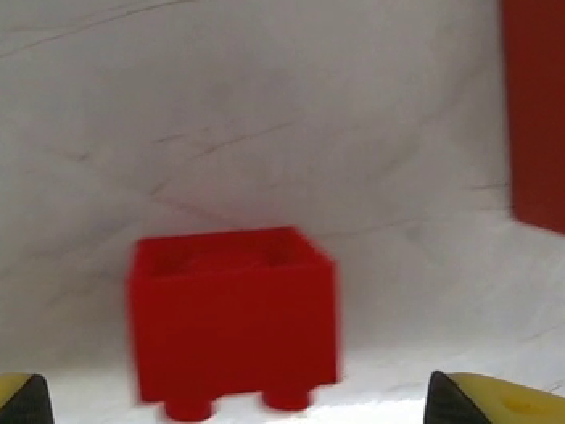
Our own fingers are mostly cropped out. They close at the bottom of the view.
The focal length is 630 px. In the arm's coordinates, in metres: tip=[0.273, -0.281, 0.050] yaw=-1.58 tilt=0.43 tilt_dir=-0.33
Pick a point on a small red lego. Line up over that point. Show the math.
Small red lego: at (230, 316)
Spot straight below the gripper: (237, 404)
Gap right in the picture ≈ -0.001 m
Gap up in the picture ≈ 0.014 m
Picture right, in the arm's axes = (cos(yaw), sin(yaw)) = (cos(-1.58), sin(-1.58)) = (-0.009, -1.000)
Picture up, in the arm's axes = (-sin(yaw), cos(yaw)) = (1.000, -0.009)
Move = gap right × picture right + gap up × picture up = -0.001 × (-0.009, -1.000) + 0.014 × (1.000, -0.009) = (0.014, 0.001) m
New position = tip + move = (0.273, -0.281) + (0.014, 0.001) = (0.287, -0.280) m
Length of the move = √(0.014² + 0.001²) = 0.014 m
Lined up before moving (within 0.02 m)? 0.014 < 0.02, so yes
